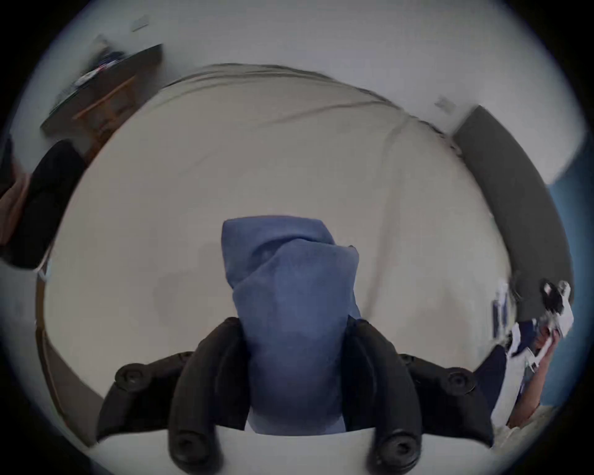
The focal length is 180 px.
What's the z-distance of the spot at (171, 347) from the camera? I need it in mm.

Roughly 180 millimeters

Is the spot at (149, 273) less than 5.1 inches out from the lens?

Nope

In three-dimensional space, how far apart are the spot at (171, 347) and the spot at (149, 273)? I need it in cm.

Roughly 12.0 centimeters

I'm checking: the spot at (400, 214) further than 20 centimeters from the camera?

Yep

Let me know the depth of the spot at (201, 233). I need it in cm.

Roughly 25.5 centimeters

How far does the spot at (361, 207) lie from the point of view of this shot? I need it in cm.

Roughly 33.7 centimeters

